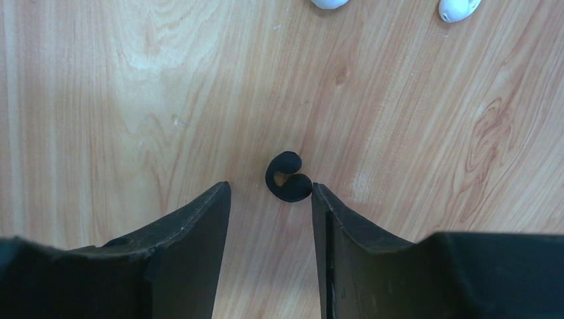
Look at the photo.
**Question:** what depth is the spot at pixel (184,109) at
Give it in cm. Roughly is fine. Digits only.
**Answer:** 14

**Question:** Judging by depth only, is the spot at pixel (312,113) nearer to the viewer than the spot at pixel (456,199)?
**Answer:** yes

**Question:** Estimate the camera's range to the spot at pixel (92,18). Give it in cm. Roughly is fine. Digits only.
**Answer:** 12

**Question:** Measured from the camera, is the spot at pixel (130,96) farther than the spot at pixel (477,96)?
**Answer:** no

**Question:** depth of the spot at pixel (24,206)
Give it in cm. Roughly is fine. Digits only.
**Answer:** 14

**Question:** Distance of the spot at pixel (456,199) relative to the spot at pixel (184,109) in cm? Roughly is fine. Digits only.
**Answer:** 18

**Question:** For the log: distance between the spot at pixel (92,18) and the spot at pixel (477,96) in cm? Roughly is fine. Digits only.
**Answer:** 20

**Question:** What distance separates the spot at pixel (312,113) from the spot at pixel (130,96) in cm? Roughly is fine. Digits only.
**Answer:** 9

